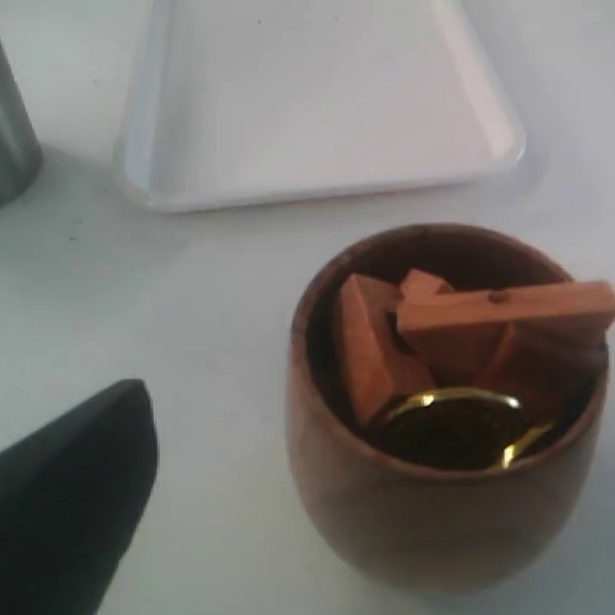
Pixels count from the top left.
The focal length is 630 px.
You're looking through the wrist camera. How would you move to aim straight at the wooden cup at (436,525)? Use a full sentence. Aiming the tool tip at the wooden cup at (436,525) without moving forward requires 0.6 centimetres to the right and 1.2 centimetres down.
